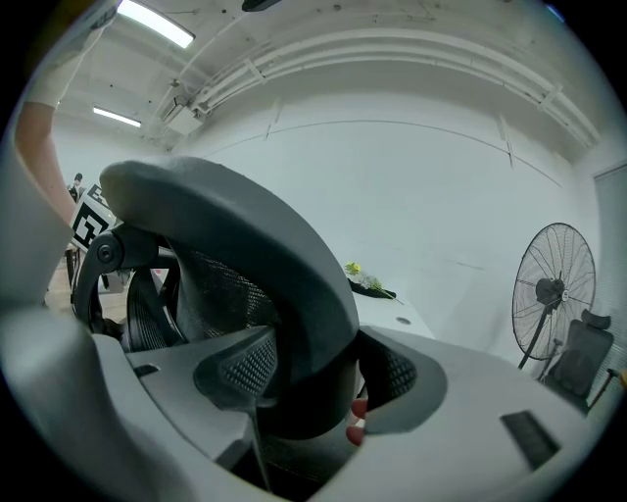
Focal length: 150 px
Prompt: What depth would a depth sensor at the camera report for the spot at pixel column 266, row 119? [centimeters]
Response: 173 cm

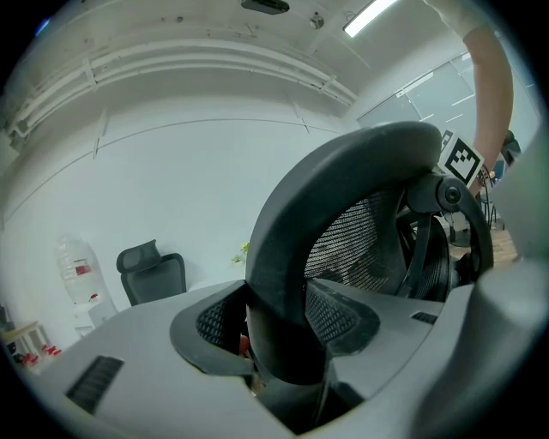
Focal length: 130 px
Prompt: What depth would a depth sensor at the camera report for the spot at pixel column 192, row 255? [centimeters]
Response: 92 cm

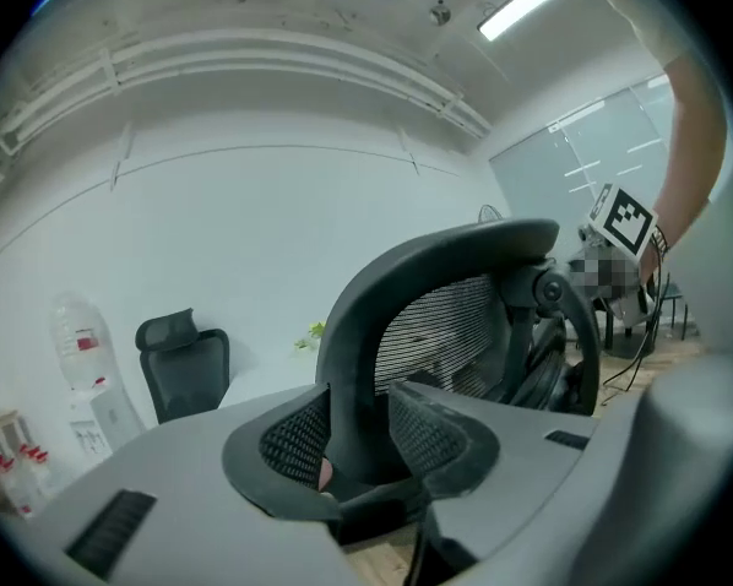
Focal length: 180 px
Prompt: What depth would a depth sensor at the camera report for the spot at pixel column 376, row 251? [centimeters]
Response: 147 cm

